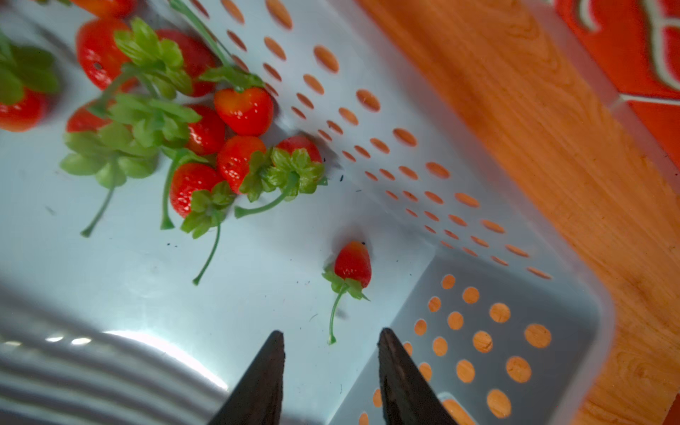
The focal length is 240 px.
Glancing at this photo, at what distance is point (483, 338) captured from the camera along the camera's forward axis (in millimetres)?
110

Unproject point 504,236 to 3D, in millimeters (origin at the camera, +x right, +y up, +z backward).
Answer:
(63, -10, -88)

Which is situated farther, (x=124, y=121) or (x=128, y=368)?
(x=128, y=368)

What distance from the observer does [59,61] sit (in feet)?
0.332

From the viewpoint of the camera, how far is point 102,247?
0.372 feet

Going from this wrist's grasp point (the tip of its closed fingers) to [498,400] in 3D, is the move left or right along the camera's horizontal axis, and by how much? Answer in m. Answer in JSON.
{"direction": "right", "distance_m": 0.065}

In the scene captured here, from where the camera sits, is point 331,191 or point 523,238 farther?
point 331,191

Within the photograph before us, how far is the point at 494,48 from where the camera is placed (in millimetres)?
161

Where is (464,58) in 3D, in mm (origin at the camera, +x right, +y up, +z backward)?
(86, 92, -156)

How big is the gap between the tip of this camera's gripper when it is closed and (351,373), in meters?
0.076

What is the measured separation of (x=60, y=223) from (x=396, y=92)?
6.01 inches

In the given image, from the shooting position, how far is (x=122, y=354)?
12.1 centimetres

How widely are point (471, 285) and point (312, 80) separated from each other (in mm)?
122

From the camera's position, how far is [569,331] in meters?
0.088

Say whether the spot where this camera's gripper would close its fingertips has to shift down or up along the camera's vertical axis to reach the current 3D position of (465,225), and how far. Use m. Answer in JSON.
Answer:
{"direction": "up", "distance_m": 0.044}

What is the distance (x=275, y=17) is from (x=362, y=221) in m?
0.101

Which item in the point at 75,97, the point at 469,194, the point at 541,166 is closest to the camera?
the point at 469,194

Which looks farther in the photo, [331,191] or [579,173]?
[579,173]

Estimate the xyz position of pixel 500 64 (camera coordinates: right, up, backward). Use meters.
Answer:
(0.116, 0.092, -0.164)

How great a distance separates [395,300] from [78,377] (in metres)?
0.171

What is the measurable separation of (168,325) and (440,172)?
147 mm

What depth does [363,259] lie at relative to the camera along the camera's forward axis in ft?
0.453

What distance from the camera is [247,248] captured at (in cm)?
13.0

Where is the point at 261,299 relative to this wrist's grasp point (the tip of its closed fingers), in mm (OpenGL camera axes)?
(-41, 3, -39)

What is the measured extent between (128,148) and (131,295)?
0.224 feet

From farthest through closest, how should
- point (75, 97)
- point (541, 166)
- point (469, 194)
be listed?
1. point (541, 166)
2. point (75, 97)
3. point (469, 194)

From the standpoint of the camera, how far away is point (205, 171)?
11.0 centimetres
